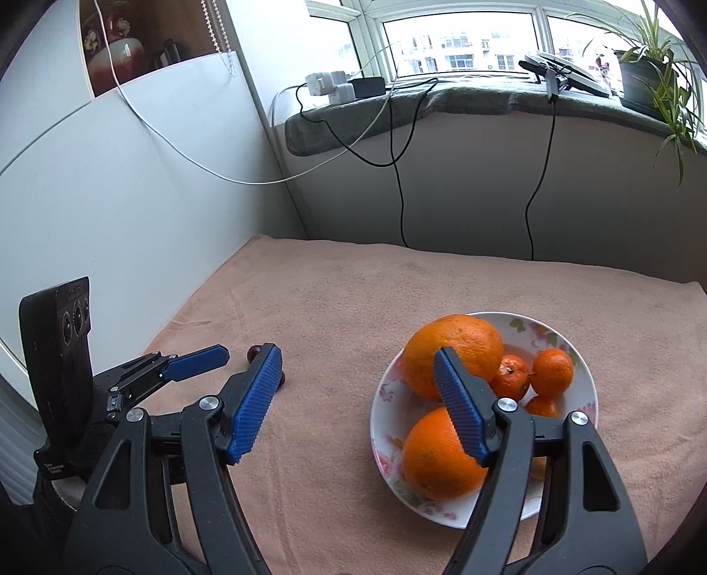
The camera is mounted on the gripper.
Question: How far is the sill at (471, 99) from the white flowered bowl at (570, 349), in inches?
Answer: It comes to 14 inches.

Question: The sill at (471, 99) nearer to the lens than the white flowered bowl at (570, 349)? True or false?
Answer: false

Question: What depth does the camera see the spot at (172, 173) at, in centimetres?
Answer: 34 centimetres, roughly.

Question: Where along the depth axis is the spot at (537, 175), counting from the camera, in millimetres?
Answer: The spot at (537, 175) sits about 320 millimetres away.

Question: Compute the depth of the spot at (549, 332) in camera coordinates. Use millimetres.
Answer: It's about 183 millimetres away.

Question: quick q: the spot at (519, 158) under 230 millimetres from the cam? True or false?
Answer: false

